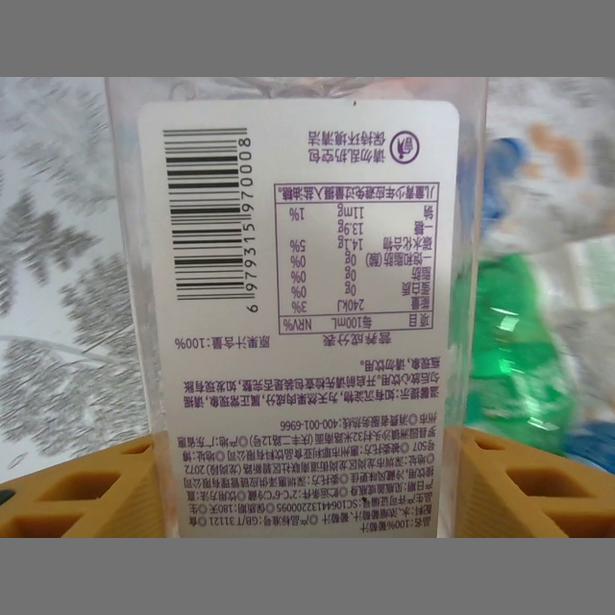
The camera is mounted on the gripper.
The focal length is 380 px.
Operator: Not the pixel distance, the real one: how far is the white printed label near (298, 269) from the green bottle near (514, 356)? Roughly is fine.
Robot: 21 cm
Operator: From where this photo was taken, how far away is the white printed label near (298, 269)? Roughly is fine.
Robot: 6 cm
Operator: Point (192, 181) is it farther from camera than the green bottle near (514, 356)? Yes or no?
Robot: No
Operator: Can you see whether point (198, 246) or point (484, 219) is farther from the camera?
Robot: Point (484, 219)
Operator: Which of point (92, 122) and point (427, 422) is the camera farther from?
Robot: Point (92, 122)
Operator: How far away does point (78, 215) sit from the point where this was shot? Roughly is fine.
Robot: 19 cm
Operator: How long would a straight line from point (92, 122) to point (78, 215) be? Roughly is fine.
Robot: 5 cm
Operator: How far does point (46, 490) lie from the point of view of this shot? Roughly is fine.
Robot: 7 cm
